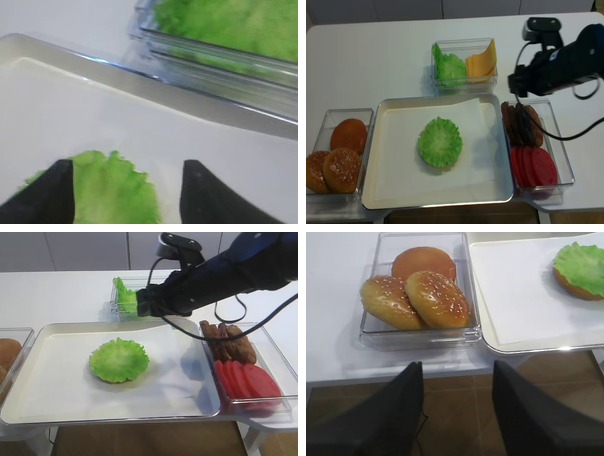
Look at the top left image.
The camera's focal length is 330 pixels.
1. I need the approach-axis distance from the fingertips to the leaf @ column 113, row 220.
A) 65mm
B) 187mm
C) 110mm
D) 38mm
A
